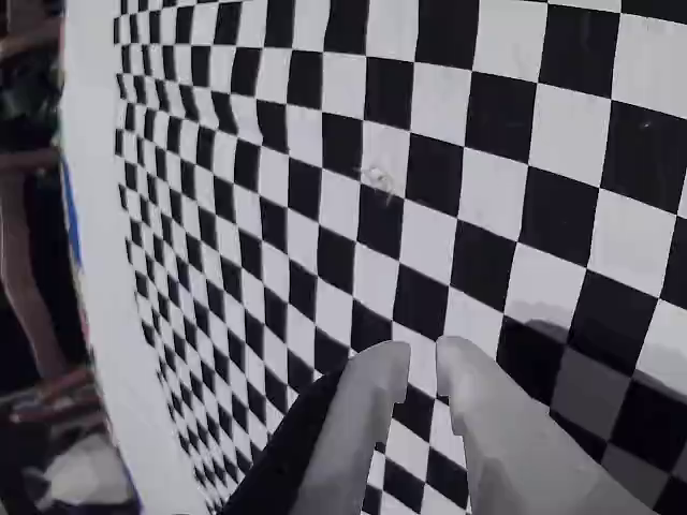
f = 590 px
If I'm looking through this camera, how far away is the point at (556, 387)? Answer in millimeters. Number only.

148

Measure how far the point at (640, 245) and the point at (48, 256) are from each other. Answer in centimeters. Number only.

92.0

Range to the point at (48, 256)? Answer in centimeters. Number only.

81.2

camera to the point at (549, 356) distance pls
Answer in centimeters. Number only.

14.8

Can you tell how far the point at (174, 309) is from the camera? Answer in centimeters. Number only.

35.9

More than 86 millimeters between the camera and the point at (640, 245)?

yes

